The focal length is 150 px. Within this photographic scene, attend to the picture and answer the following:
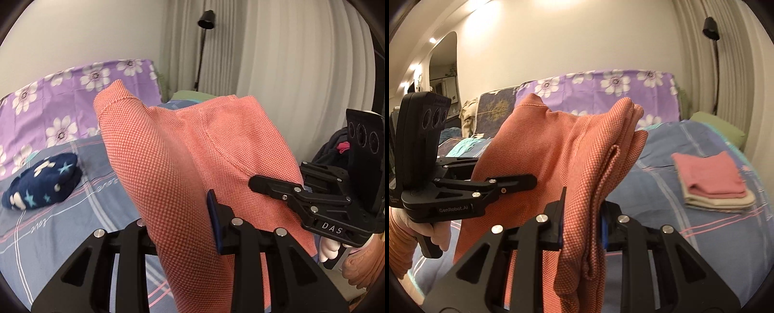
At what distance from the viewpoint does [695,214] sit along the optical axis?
0.22m

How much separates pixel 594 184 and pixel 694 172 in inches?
14.54

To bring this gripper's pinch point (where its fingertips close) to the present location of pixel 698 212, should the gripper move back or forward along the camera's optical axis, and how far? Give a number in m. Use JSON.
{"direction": "forward", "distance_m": 0.089}

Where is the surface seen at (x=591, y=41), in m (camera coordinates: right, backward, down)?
(0.101, -1.112, -1.064)

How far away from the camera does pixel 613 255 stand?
8.11 inches

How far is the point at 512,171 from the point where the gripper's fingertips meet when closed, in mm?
72

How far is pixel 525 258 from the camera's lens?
0.05 meters

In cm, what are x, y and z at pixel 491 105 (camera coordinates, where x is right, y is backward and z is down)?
(-87.6, -119.6, -45.5)

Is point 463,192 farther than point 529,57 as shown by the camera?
No

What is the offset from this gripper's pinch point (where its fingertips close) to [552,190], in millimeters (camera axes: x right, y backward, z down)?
(-28, -6, 0)

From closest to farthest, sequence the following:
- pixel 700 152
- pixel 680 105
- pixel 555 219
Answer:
1. pixel 555 219
2. pixel 700 152
3. pixel 680 105

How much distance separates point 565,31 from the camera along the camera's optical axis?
3.530ft

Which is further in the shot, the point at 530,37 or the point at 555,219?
the point at 530,37

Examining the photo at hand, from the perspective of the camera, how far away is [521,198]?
0.13m

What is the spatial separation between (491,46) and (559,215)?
1954 mm

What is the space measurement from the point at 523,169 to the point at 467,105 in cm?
173.5

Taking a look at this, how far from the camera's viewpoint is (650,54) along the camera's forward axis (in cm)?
111.8

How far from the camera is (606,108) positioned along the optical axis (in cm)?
108.9

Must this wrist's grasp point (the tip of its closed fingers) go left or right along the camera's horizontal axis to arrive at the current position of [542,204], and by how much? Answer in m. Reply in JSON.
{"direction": "left", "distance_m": 0.039}

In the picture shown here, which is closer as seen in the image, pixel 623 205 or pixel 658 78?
pixel 623 205

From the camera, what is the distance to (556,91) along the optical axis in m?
1.14

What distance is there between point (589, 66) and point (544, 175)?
1336 millimetres

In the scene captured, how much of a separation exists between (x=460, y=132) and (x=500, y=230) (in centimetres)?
158.8

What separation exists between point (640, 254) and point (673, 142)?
2.400 feet

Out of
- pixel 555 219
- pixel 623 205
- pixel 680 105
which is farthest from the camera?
pixel 680 105

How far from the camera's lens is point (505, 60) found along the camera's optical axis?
1.20m

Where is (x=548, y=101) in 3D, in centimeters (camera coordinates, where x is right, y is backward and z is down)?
(-26.5, -114.2, -41.7)
